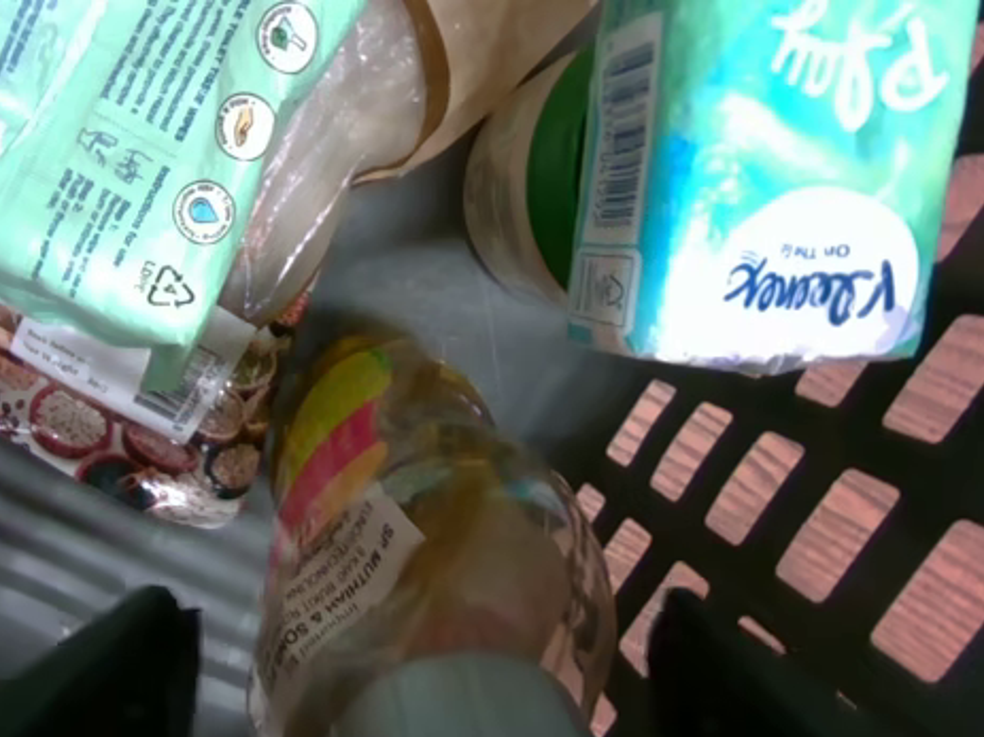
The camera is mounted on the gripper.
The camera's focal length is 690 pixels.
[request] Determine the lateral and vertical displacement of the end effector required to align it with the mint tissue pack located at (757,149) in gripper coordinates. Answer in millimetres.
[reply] To center the mint tissue pack located at (757,149) on the tool axis, the gripper moves 57 mm right and 58 mm up.
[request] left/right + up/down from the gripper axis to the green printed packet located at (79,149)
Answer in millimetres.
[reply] It's 73 mm left and 51 mm up in the gripper's frame.
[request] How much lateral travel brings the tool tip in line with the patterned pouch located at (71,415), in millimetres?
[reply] From here, 97 mm left.
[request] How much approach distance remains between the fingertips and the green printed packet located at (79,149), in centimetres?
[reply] Around 9.4 cm to go.
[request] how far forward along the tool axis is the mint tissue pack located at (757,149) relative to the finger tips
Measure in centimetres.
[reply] 4.3 cm along the approach axis.
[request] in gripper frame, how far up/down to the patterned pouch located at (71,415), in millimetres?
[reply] For the arm to point straight at the patterned pouch located at (71,415), its up/down shift in gripper coordinates is 27 mm down.
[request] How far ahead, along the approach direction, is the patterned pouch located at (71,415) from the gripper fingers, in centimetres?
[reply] The patterned pouch located at (71,415): 10.9 cm.
